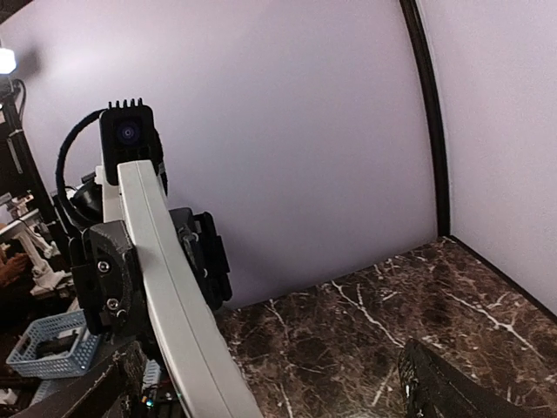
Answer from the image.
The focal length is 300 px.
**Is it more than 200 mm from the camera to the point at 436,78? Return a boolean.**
True

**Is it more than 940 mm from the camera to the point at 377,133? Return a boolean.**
False

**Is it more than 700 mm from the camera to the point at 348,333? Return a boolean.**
False

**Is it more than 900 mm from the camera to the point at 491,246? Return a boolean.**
False

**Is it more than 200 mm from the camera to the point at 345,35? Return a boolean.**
True

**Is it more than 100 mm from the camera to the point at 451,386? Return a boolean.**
False

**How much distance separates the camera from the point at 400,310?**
556 mm, roughly.

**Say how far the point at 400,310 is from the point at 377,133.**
My estimate is 407 mm.

